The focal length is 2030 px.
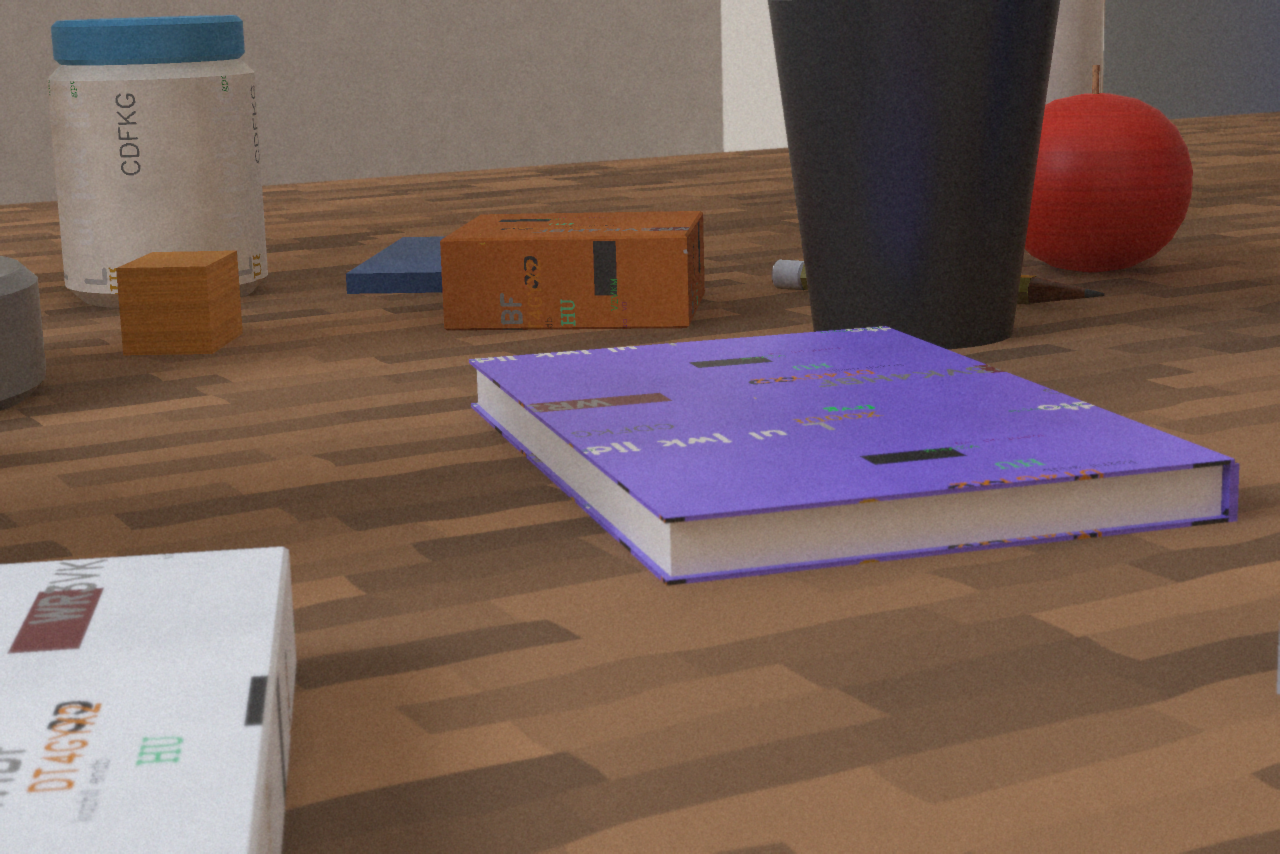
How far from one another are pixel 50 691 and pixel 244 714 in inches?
1.13

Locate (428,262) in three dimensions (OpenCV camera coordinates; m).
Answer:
(-0.078, -0.061, 0.752)

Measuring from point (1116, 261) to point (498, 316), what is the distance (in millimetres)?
225

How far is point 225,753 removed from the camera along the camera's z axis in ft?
0.78

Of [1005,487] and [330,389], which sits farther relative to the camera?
[330,389]

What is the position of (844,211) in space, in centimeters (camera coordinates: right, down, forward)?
(5.9, -6.2, 58.4)

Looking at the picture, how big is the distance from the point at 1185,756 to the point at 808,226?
13.25 inches

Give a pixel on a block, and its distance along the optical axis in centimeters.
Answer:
[179, 302], 61.4 centimeters

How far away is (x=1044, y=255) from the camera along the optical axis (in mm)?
722

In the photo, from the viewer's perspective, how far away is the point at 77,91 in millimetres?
693

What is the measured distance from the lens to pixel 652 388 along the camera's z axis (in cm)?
48.1

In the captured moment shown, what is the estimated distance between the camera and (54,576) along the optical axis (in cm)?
31.2

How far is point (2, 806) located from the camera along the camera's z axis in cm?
22.4

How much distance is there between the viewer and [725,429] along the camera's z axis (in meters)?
0.43

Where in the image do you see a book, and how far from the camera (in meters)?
(835, 453), 0.411 meters

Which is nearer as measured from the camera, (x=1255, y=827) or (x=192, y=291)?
(x=1255, y=827)

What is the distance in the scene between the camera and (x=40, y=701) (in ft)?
0.84

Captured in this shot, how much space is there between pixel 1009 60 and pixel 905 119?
0.03 meters

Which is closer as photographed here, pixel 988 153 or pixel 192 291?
pixel 988 153
